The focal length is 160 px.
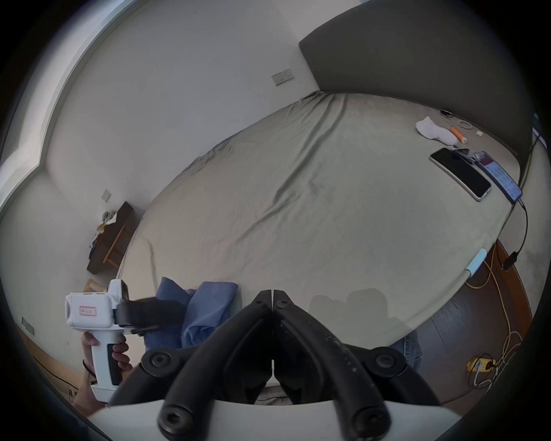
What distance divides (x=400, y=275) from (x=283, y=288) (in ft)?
0.559

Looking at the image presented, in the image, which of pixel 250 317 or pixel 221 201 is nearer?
pixel 250 317

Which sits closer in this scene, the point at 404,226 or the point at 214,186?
the point at 404,226

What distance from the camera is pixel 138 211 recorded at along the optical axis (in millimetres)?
1459

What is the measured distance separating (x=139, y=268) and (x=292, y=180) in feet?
2.497

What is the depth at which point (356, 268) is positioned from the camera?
205 millimetres

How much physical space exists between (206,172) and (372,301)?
37.95 inches

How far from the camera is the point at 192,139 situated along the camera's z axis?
119.4cm

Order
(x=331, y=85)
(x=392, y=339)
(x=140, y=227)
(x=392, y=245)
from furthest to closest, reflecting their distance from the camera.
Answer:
(x=140, y=227) → (x=331, y=85) → (x=392, y=245) → (x=392, y=339)

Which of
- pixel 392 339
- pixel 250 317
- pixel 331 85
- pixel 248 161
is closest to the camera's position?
pixel 250 317

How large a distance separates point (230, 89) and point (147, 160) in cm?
100.2

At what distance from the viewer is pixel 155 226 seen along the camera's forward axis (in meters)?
0.771

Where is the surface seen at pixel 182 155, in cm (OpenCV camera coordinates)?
(-85.3, -60.0, 125.3)

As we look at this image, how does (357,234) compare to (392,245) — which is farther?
(357,234)

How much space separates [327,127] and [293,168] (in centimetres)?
25.8

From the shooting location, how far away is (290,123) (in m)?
0.740

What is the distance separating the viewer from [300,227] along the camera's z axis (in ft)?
0.984

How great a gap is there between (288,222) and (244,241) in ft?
0.341

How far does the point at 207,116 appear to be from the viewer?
1.099 meters

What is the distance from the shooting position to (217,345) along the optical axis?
5.0 cm

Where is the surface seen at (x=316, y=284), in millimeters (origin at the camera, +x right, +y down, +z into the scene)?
(59, 92, 219)

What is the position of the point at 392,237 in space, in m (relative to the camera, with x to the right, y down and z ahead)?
(0.174, 0.025, 0.202)

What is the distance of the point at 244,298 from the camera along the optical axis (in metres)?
0.257
